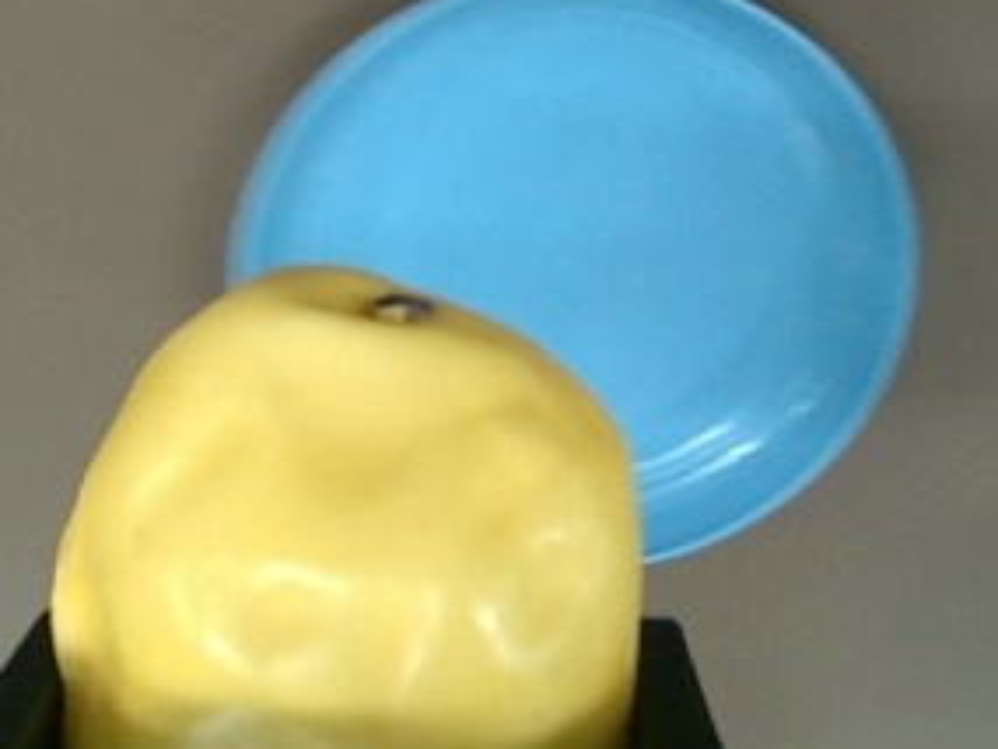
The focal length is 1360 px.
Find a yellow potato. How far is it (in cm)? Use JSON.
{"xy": [351, 582], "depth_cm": 12.0}
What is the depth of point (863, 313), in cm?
41.1
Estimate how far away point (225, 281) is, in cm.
41.9
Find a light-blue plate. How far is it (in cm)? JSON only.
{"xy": [600, 155], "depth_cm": 40.2}
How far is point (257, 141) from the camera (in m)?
0.40
